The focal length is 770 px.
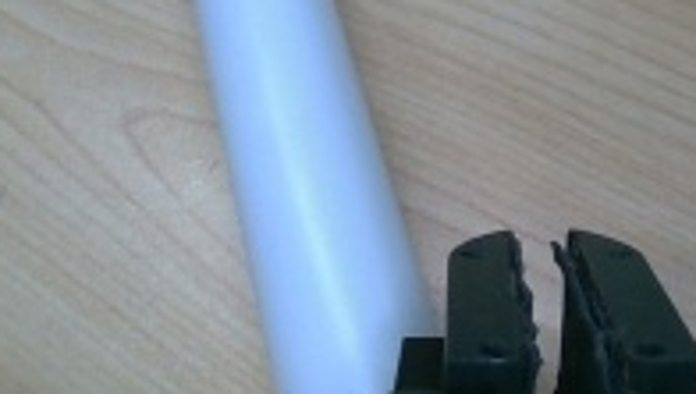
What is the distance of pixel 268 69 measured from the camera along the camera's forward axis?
0.139 m

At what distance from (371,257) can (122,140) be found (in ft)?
0.196

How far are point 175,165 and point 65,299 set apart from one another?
0.100 feet

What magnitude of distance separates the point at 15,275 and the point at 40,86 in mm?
40

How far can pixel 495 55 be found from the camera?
5.89 inches

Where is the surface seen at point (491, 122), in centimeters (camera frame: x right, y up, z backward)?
(2.7, 1.4, -14.3)

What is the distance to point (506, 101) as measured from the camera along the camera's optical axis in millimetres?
145

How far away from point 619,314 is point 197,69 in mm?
107

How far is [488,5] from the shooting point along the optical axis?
15.5 centimetres

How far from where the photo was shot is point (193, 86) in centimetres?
15.8

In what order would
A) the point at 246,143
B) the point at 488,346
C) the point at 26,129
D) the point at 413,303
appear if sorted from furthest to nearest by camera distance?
the point at 26,129 → the point at 246,143 → the point at 413,303 → the point at 488,346

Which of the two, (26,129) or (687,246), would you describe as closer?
(687,246)

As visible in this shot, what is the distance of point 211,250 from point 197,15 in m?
0.046

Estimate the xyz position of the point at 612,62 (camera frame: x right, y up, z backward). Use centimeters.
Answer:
(5.1, 2.6, -14.4)

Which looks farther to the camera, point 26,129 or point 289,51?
point 26,129

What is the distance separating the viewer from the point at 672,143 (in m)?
0.135

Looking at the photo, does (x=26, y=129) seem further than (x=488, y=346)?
Yes

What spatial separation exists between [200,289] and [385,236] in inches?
1.38

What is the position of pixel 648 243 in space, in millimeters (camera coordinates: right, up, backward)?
(52, -8, -127)

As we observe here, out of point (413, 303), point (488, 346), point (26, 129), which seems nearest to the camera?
point (488, 346)

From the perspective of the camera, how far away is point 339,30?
0.148 m

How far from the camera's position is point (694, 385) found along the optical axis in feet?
0.228

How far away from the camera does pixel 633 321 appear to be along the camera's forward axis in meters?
0.076
